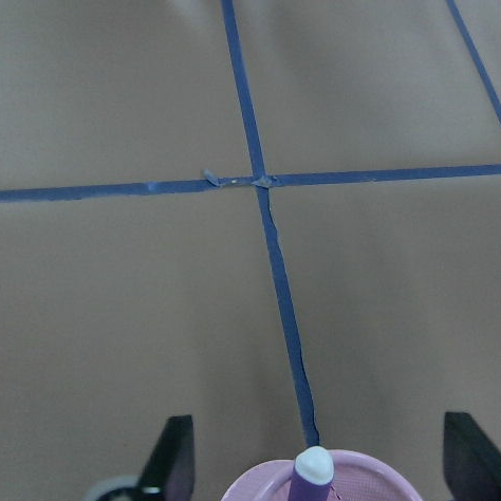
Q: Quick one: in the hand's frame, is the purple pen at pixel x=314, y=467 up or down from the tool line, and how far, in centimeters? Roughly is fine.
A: Shift 3 centimeters down.
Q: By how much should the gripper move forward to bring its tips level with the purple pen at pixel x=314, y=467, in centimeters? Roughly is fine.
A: Close to 3 centimeters.
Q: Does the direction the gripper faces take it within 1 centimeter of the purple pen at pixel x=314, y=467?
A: No
